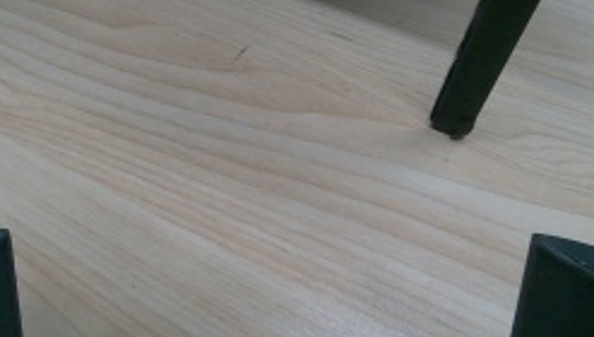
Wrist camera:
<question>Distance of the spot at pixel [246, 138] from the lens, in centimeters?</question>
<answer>roughly 22.0 cm</answer>
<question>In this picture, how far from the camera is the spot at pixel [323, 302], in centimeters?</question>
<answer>roughly 17.6 cm</answer>
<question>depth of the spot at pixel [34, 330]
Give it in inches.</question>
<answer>roughly 6.0 in</answer>
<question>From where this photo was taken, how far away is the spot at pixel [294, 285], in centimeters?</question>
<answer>roughly 17.8 cm</answer>
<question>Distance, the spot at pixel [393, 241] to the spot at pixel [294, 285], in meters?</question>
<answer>roughly 0.042 m</answer>
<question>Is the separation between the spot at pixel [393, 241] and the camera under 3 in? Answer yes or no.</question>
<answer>no</answer>
